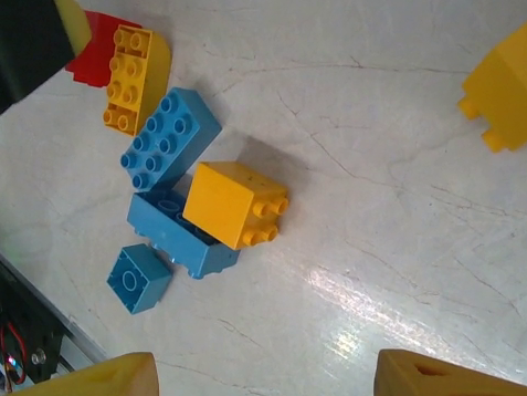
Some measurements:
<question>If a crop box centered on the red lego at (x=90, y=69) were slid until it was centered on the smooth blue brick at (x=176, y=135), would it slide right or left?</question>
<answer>Right</answer>
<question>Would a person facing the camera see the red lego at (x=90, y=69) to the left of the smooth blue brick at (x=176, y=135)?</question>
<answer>No</answer>
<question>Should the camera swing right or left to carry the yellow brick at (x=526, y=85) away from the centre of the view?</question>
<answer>Left</answer>
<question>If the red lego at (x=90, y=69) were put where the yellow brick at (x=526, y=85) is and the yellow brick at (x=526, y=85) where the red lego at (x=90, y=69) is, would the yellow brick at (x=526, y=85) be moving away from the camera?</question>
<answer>Yes</answer>
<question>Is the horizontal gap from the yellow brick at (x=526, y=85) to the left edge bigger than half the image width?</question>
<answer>Yes</answer>
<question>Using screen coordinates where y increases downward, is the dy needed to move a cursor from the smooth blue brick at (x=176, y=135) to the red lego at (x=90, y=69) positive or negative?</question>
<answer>Negative</answer>
